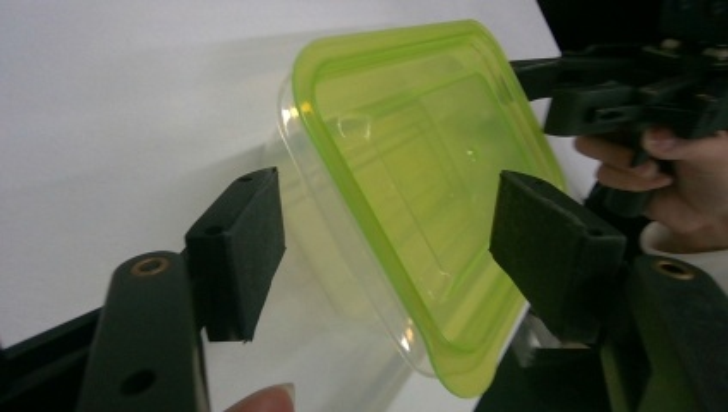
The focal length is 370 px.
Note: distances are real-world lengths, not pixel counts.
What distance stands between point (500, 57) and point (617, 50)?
4.73 inches

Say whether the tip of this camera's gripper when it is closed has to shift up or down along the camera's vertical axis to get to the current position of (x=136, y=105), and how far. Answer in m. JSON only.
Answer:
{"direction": "up", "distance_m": 0.027}

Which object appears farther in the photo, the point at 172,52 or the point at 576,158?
the point at 576,158

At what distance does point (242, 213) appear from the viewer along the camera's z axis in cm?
7.6

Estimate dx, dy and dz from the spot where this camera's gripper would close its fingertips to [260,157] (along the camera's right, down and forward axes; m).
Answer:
(-0.045, -0.014, 0.035)

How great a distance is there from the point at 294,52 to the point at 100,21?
0.075 metres

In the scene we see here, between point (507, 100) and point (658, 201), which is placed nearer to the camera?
point (507, 100)

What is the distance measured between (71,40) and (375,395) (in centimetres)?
15.9

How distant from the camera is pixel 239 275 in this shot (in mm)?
73

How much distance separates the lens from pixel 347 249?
0.502 feet

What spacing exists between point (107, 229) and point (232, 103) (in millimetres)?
63

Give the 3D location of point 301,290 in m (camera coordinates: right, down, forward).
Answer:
(-0.023, 0.031, 0.138)

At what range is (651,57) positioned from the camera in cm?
22.9

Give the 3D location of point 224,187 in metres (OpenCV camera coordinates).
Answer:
(-0.049, -0.006, 0.129)

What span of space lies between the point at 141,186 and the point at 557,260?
11.6 cm

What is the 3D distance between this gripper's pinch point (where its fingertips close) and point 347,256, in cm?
5.4

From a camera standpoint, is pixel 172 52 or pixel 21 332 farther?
pixel 172 52

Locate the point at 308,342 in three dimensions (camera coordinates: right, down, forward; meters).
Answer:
(-0.020, 0.049, 0.134)

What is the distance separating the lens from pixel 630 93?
189 mm

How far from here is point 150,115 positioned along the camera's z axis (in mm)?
119

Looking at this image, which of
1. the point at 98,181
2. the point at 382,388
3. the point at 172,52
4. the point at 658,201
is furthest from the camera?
the point at 658,201

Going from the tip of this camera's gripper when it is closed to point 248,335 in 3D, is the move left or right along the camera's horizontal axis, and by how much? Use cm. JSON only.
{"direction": "left", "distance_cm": 2.9}

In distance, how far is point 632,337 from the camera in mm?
71

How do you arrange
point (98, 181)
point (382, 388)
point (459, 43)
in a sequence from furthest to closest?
point (459, 43), point (382, 388), point (98, 181)

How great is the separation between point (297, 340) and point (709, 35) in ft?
0.920

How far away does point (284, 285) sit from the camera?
0.440 ft

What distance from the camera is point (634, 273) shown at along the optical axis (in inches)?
2.80
